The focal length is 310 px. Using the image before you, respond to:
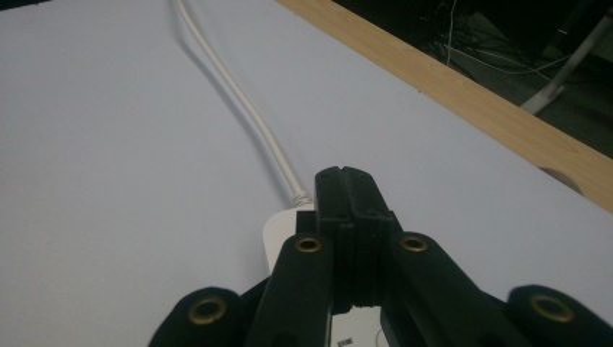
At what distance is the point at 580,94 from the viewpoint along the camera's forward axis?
1506 millimetres

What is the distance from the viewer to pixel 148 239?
0.694 ft

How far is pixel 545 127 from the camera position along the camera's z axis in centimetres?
32.7

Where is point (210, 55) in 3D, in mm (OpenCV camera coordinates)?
(-101, -126, 331)

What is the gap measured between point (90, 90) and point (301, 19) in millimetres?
258

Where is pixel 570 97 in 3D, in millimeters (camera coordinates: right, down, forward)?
(1270, -369, 1491)

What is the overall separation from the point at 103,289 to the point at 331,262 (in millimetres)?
186

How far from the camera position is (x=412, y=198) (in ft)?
0.803

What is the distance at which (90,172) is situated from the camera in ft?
0.792

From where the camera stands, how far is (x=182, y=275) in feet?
0.653

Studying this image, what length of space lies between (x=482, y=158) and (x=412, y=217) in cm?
9.7

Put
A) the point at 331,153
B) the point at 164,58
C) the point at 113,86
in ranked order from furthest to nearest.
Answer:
the point at 164,58 → the point at 113,86 → the point at 331,153

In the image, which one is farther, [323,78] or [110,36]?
[110,36]

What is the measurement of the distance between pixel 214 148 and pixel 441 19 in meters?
1.914

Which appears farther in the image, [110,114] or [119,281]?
[110,114]

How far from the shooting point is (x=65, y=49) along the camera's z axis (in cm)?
33.4

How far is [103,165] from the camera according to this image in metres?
0.246

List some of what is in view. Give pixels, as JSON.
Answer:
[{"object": "cable", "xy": [247, 109]}, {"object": "strip", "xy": [279, 233]}]
